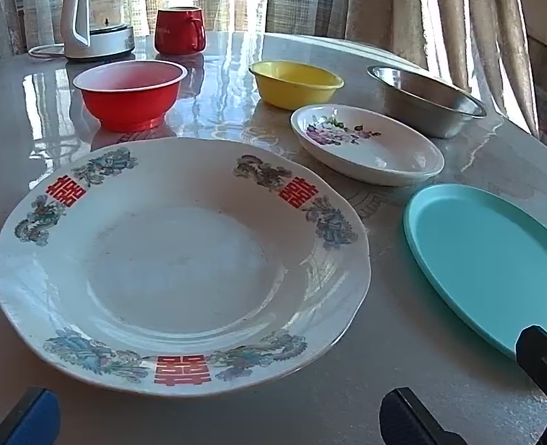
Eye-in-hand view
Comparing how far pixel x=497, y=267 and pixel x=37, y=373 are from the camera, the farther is pixel x=497, y=267.
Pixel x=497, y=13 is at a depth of 117.7 cm.
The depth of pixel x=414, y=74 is 52.7 cm.
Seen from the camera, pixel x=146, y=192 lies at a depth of 24.8 cm.
